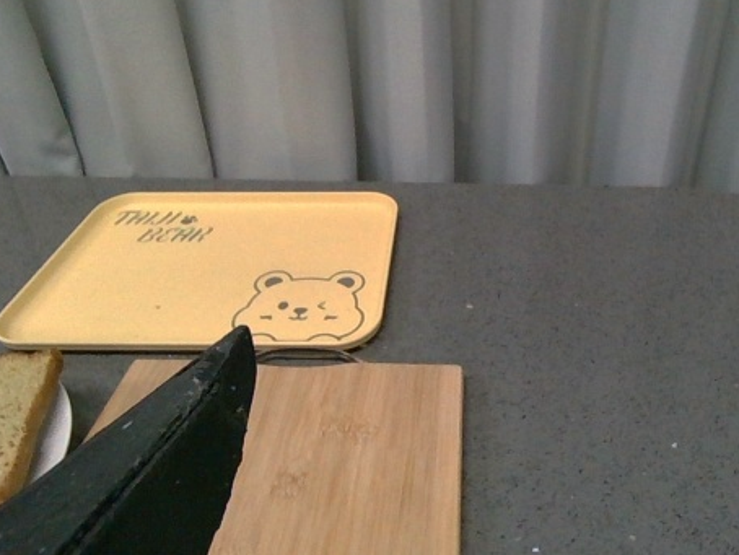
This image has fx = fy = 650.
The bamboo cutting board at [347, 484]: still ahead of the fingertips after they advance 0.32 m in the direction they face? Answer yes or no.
no
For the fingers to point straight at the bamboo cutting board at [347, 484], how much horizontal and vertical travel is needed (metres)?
left: 0.072, down: 0.267
